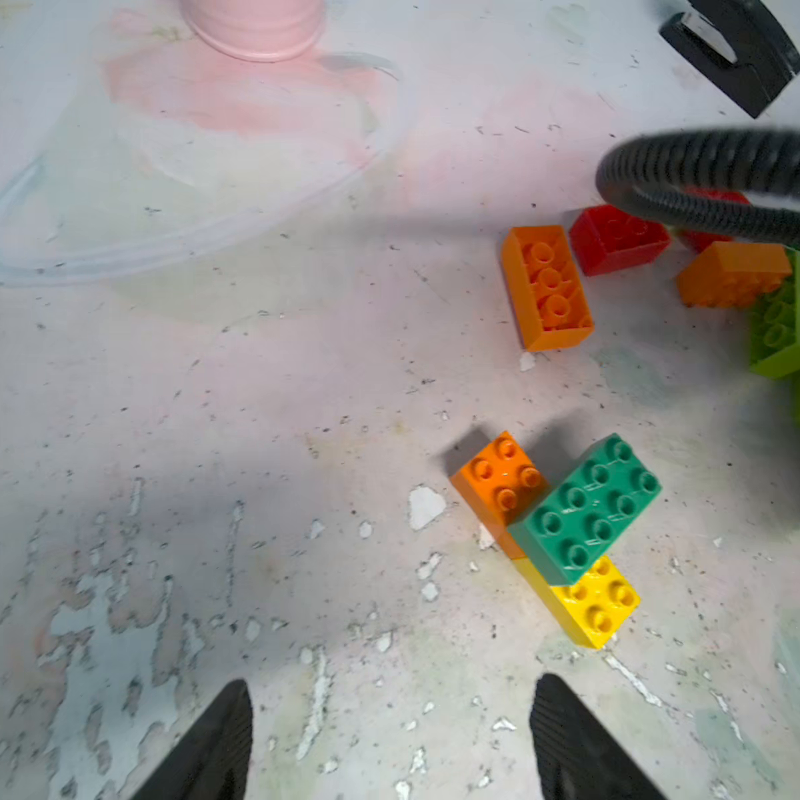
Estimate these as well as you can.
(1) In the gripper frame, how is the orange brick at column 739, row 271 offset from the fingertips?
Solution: Right by 0.198 meters, up by 0.047 meters, forward by 0.204 meters.
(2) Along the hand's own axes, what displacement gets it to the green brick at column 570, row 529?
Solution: Right by 0.075 meters, down by 0.034 meters, forward by 0.089 meters.
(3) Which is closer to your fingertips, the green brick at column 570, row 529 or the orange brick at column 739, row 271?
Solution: The green brick.
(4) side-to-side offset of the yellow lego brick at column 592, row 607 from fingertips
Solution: Right by 0.089 meters.
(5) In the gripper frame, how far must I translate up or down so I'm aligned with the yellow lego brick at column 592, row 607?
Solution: Down by 0.070 meters.
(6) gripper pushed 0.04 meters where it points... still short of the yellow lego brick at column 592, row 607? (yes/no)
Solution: Yes.
